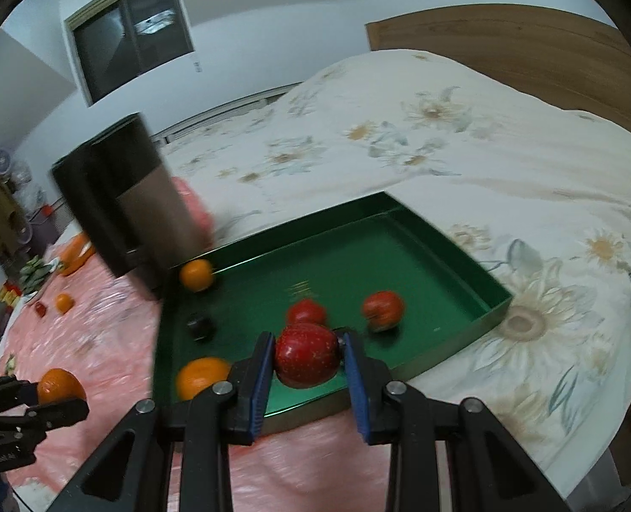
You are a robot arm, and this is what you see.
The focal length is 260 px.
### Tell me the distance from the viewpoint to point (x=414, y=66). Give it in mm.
approx. 602 millimetres

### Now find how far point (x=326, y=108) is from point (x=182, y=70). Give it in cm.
approx. 149.6 centimetres

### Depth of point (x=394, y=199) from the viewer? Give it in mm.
approx. 314 millimetres

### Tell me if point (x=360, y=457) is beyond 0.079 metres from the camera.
yep

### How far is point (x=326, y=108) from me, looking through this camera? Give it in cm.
approx. 70.2 centimetres

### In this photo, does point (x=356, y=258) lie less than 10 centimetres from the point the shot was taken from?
nope

